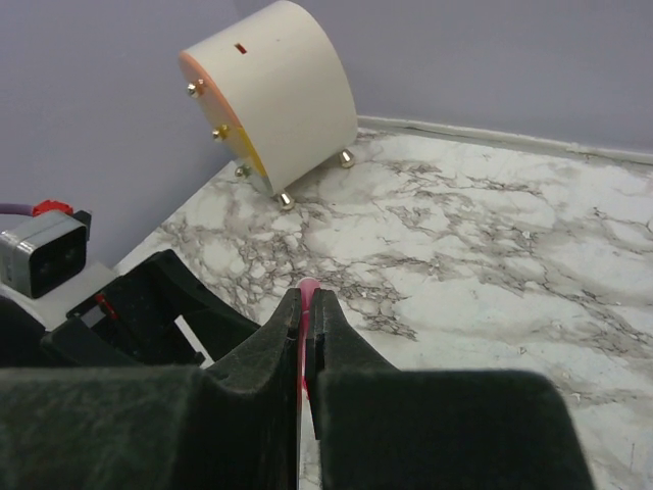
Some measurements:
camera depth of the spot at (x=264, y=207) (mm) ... 683
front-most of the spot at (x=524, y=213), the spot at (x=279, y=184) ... spot at (x=524, y=213)
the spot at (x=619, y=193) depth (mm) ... 468
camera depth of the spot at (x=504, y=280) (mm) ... 443
